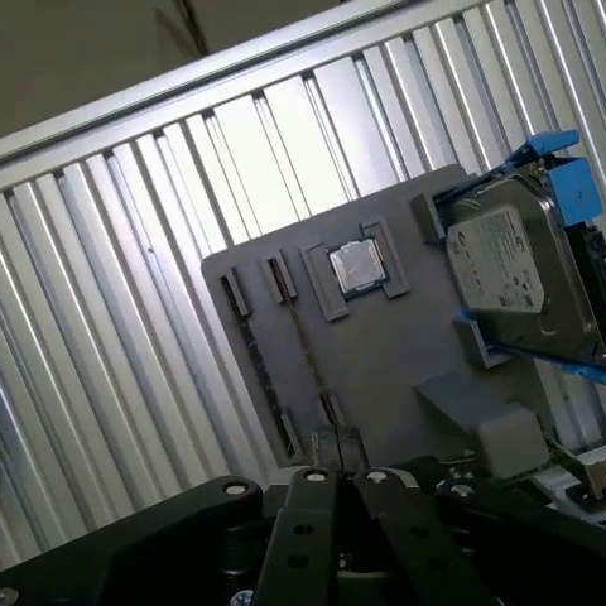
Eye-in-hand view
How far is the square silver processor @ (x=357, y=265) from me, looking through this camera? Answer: 0.352 m
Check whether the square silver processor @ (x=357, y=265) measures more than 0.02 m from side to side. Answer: yes
